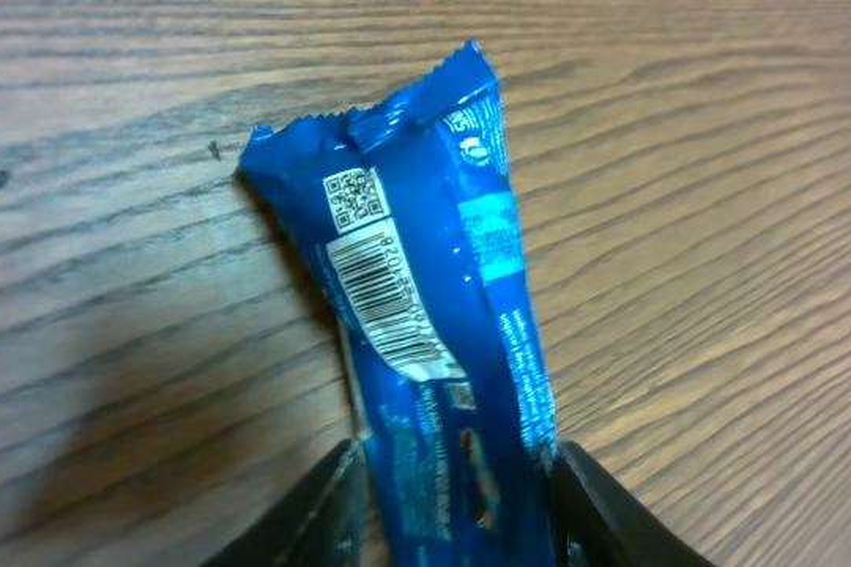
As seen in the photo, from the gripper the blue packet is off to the left.
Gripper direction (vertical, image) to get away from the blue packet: down.
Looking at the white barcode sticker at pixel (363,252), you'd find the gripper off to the right in this shot.
